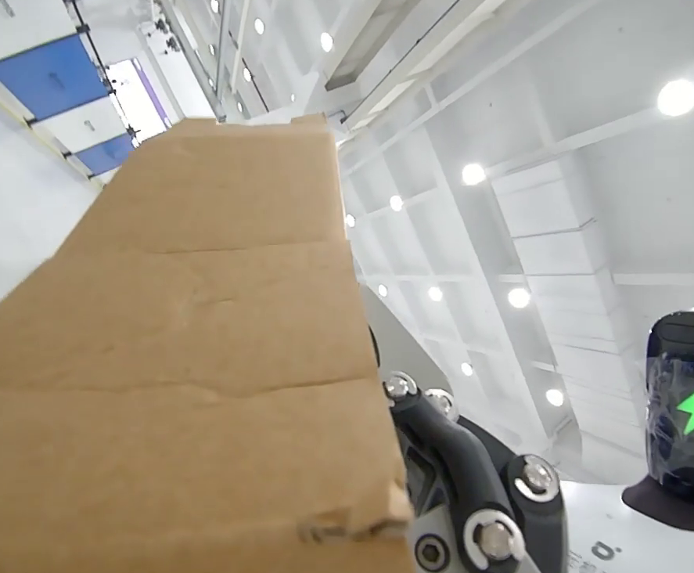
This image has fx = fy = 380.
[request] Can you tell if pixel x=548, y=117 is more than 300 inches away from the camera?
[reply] No
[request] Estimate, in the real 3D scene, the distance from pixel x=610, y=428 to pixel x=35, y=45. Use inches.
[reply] roughly 334.1 inches
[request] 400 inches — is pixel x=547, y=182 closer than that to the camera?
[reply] Yes
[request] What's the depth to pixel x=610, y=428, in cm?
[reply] The depth is 551.2 centimetres.
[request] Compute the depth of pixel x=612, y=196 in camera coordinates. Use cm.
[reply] 485.7 centimetres, roughly.
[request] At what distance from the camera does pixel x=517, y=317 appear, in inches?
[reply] About 246.9 inches.
